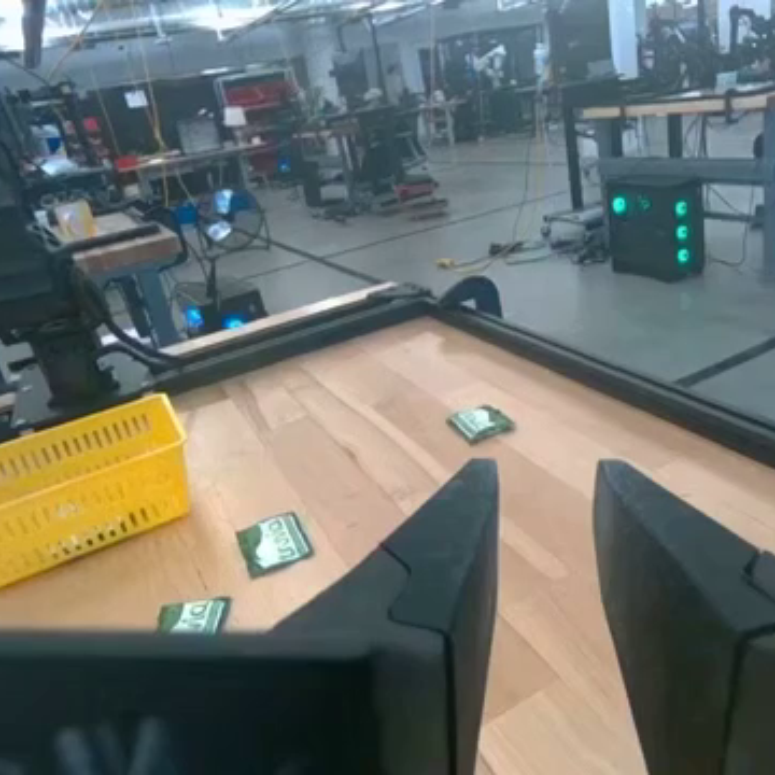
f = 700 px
Input: How far do the fingertips need to slide left or right to match up with the yellow bin at (x=72, y=487) (inches)? Number only. Use signs: + is right.
Output: -10.2
Input: Robot, how far forward along the gripper's axis is the yellow bin at (x=72, y=487) from your fingertips (inches)? Number only.
Output: 10.9
